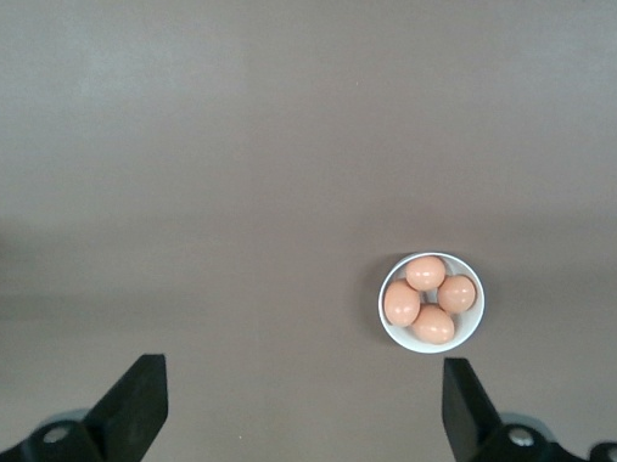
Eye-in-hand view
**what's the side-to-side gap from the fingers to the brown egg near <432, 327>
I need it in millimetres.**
116 millimetres right, more or less.

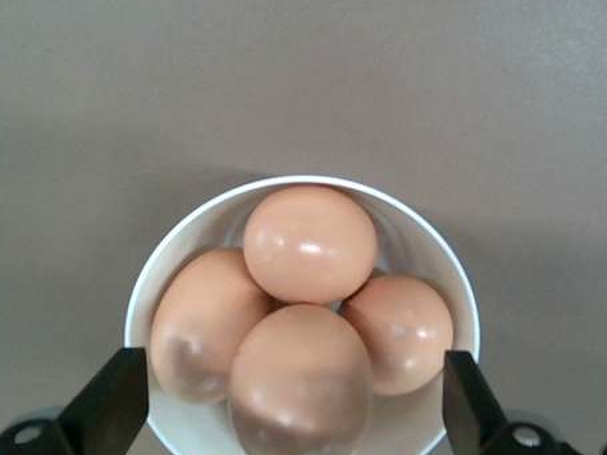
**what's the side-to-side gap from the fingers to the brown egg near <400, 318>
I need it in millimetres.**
33 millimetres right, more or less.

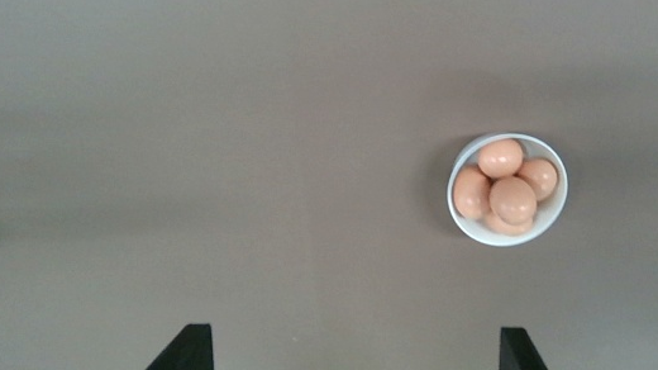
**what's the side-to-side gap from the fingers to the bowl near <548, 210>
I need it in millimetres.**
170 millimetres right, more or less.

